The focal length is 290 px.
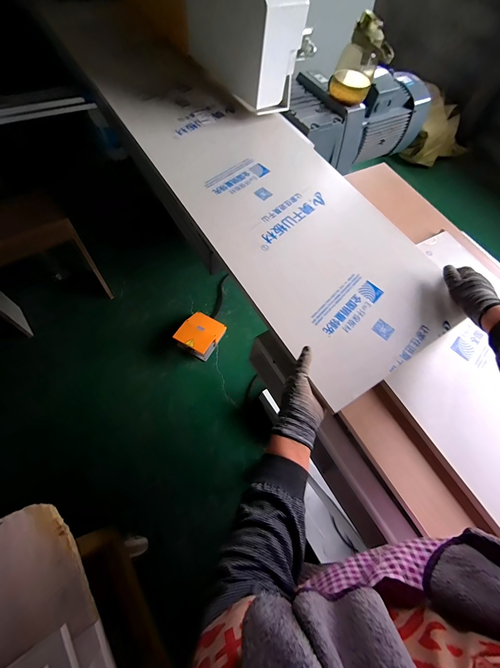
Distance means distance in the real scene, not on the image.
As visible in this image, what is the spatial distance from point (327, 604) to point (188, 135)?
0.891 m

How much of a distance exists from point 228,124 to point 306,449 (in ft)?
2.649

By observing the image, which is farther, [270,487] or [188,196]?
[188,196]

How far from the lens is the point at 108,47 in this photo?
3.090ft

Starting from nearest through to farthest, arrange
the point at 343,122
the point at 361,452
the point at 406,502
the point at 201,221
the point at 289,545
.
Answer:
the point at 289,545, the point at 406,502, the point at 361,452, the point at 201,221, the point at 343,122

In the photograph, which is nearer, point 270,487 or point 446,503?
point 270,487

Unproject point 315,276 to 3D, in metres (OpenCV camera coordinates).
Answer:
(0.132, -0.116, 0.591)

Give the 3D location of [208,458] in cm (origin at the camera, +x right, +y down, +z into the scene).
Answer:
(-18.1, 54.3, 126.8)

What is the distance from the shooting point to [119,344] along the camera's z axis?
4.781ft

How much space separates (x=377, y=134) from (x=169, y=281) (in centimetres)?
114.5

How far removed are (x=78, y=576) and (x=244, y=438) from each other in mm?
815

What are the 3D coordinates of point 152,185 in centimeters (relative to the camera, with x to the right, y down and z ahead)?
(-26.8, -40.9, 80.5)

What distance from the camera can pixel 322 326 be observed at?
530 mm

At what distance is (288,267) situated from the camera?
0.590 meters

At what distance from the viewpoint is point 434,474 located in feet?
1.597

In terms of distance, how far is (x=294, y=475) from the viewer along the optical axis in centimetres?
39.9

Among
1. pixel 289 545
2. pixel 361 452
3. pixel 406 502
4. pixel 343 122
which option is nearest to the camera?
pixel 289 545

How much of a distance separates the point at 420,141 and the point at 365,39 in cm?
158.8

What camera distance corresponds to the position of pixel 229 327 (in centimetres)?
151.7

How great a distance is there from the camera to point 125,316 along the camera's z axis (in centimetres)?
148.9

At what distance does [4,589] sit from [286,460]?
0.567 metres

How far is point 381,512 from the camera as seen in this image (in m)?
0.483

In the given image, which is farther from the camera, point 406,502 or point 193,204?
point 193,204
